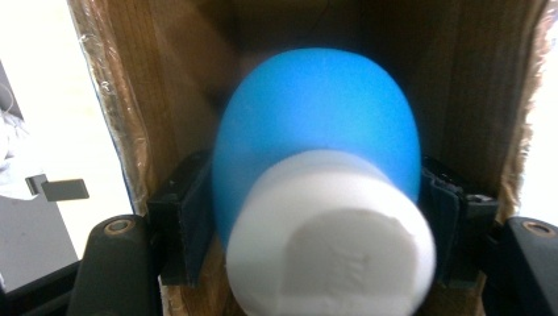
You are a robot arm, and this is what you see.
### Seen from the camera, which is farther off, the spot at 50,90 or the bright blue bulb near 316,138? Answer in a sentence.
Of the two, the spot at 50,90 and the bright blue bulb near 316,138, the farther is the spot at 50,90.

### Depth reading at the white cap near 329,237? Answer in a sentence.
The white cap near 329,237 appears at a camera distance of 0.050 m.

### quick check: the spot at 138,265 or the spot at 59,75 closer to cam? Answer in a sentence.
Between the spot at 138,265 and the spot at 59,75, the lens is nearest to the spot at 138,265.

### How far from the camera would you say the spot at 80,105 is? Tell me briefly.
The spot at 80,105 is at a depth of 0.257 m.

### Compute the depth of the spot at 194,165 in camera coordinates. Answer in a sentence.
Along the camera's viewing axis, the spot at 194,165 is 0.084 m out.

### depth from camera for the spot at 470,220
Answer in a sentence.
The camera is separated from the spot at 470,220 by 0.065 m.

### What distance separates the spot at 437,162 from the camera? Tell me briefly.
The spot at 437,162 is at a depth of 0.084 m.

